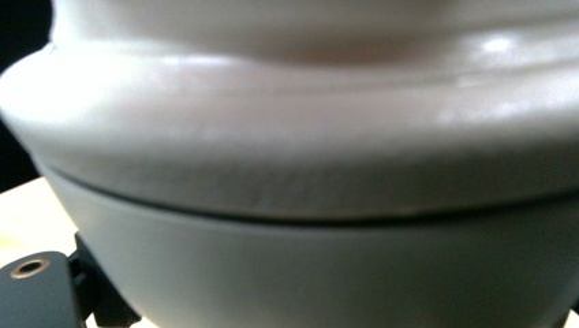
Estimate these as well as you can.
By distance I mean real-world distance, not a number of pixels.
### Tell me the distance between pixel (41, 233) and pixel (22, 227).
around 3.7 centimeters

### How far from pixel (47, 228) is pixel (37, 242)?
around 2.6 centimeters

### Along the viewing direction, how far away is pixel (33, 223)?
around 38.4 centimeters

### I need to know: is pixel (45, 201) over 20 centimeters from the camera?
yes

### What's the distance to pixel (37, 242) from the camera position?
around 34.9 centimeters

### From this vantage point, how far off is pixel (22, 227)?
around 37.7 centimeters

### How far is pixel (41, 233) from me, looking through this camera?
around 36.5 centimeters

### Give me the range from the camera to pixel (47, 228).
around 37.2 centimeters

